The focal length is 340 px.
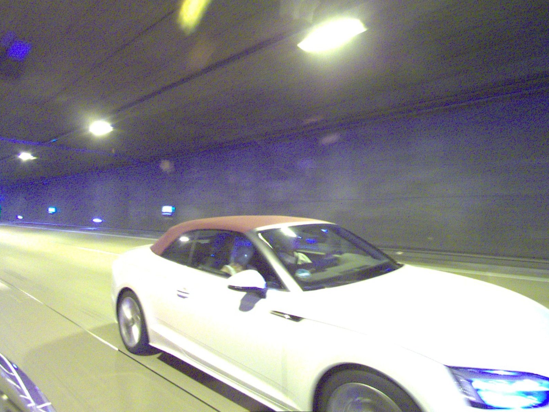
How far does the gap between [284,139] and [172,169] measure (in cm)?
835

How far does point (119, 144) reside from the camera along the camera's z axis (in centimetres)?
1783

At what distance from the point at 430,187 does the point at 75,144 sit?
677 inches

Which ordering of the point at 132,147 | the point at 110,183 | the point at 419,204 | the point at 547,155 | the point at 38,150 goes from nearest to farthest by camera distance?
the point at 547,155 < the point at 419,204 < the point at 132,147 < the point at 38,150 < the point at 110,183

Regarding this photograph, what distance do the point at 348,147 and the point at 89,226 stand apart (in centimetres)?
2313

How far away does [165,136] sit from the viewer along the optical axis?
15.9m

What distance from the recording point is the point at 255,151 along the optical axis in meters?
15.0

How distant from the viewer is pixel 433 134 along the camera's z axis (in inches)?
387

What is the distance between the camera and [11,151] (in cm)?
2083

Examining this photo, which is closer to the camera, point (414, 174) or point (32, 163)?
point (414, 174)

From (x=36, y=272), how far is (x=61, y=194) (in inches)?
1043

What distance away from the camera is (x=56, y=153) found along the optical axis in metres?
20.9

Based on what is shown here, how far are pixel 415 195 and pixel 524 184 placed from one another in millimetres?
2727

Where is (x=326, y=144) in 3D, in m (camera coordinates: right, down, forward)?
(1.92, -2.19, 12.45)

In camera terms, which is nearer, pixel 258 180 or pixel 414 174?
pixel 414 174

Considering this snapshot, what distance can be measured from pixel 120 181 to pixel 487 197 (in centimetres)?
2206

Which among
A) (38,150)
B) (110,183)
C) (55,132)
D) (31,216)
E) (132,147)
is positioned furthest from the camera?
(31,216)

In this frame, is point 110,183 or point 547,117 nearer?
point 547,117

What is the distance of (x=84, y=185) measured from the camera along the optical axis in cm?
2809

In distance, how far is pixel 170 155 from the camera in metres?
19.3

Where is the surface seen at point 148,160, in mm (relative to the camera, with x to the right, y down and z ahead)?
(-7590, -2696, 20957)

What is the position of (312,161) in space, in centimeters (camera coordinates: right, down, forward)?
(142, -165, 1287)

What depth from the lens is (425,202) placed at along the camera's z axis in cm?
991
